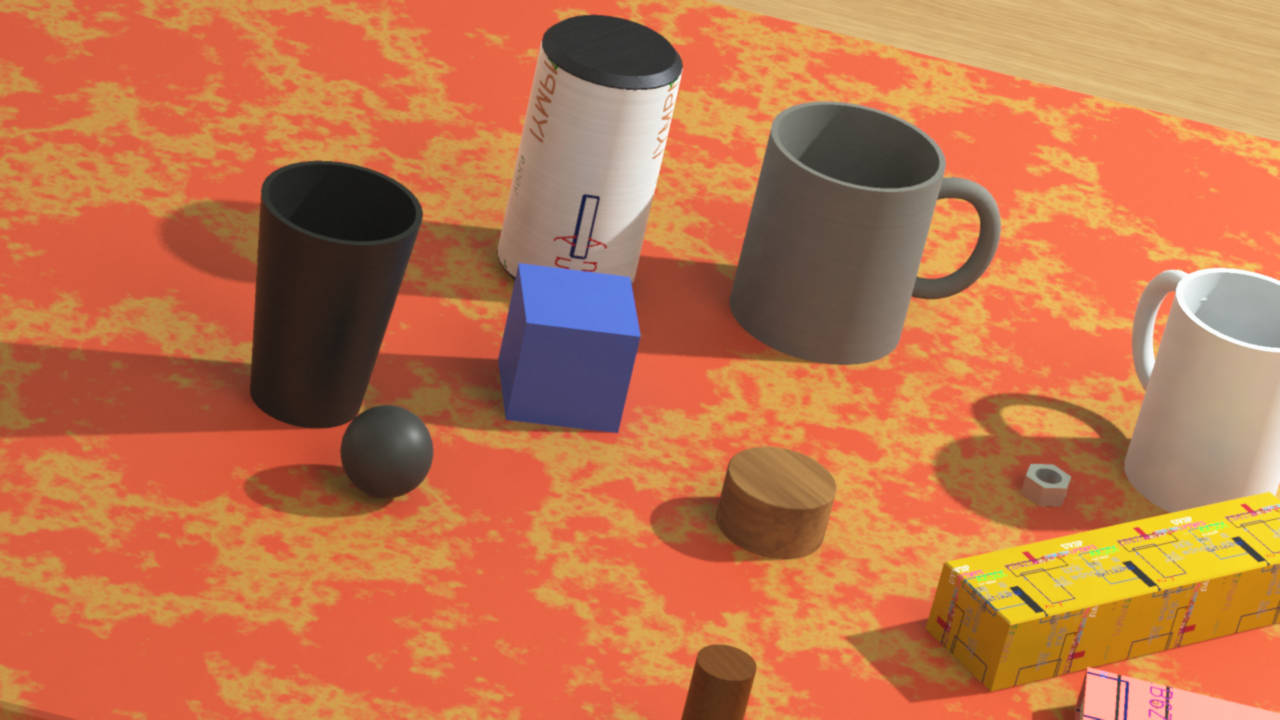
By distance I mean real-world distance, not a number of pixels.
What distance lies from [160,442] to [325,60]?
379mm

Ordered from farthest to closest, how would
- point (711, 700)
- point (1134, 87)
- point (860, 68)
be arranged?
point (1134, 87)
point (860, 68)
point (711, 700)

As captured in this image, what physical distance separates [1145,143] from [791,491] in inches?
19.26

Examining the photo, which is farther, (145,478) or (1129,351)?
(1129,351)

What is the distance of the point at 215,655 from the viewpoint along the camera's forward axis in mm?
1817

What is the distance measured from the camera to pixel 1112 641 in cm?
193.3

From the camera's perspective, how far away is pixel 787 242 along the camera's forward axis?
2.087 metres

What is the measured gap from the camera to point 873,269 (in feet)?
6.847

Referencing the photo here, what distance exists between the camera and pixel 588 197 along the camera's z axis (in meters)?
2.077

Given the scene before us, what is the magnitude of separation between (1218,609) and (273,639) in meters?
0.421

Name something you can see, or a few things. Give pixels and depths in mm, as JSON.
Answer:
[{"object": "cup", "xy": [326, 287], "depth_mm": 1928}, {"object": "ball", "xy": [386, 451], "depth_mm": 1914}]

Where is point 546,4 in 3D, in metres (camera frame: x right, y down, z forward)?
(-0.049, -0.186, 2.370)

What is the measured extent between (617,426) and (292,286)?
175 mm

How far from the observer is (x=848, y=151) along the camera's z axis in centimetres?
214.3

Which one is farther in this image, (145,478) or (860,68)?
(860,68)

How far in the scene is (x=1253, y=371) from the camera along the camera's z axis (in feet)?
6.607

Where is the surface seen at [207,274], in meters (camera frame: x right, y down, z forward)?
(-0.198, -0.039, 2.068)

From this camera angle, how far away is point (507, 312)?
2.093m
